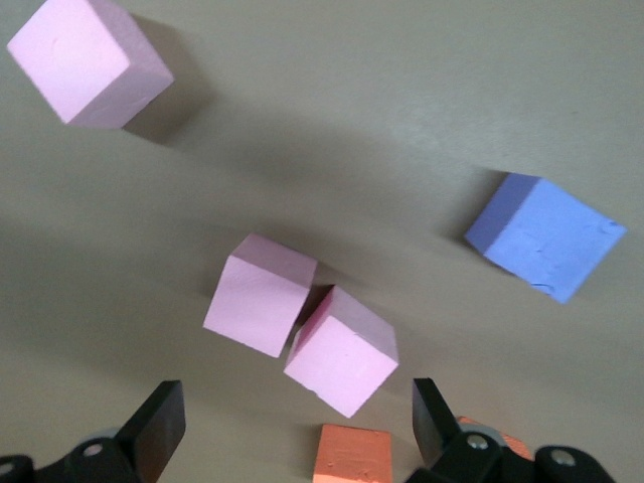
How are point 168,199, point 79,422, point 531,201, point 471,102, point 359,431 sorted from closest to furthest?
point 531,201, point 471,102, point 168,199, point 359,431, point 79,422

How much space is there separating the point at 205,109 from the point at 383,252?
0.180m

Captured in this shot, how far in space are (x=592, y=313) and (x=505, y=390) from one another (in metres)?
0.095

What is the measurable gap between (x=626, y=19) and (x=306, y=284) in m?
0.277

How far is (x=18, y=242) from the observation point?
35.0cm

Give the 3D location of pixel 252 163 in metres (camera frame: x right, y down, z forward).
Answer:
(-0.057, -0.063, 0.309)

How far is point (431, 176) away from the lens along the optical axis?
0.296m

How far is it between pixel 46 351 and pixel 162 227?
0.185m

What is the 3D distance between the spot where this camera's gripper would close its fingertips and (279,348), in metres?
0.116

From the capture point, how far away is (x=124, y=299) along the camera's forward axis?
1.157ft

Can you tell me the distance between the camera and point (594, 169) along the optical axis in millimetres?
282

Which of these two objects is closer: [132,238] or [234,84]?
[234,84]

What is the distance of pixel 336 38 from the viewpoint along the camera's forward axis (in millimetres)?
280

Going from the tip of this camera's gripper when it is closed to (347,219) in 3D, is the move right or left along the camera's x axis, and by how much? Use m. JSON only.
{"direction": "right", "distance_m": 0.030}

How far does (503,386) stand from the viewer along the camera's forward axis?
0.332 meters

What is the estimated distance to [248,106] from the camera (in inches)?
11.76

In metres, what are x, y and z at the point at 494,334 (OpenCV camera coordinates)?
(0.141, 0.076, 0.321)

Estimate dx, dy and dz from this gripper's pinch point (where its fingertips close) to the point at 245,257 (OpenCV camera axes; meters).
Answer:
(-0.044, -0.050, 0.105)

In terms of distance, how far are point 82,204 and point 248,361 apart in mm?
200

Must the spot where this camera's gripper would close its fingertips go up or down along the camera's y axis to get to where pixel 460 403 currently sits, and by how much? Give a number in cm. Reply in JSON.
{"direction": "down", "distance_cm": 8.1}

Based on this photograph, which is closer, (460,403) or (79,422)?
(460,403)

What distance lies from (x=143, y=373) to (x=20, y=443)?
177 mm

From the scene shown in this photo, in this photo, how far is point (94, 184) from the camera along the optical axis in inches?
12.94

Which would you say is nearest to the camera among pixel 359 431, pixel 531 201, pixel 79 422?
pixel 531 201

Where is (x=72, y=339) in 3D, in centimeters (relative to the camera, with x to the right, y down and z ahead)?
(-24.1, 9.3, 37.0)

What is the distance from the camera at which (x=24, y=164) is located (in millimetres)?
331

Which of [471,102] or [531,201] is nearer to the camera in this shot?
[531,201]
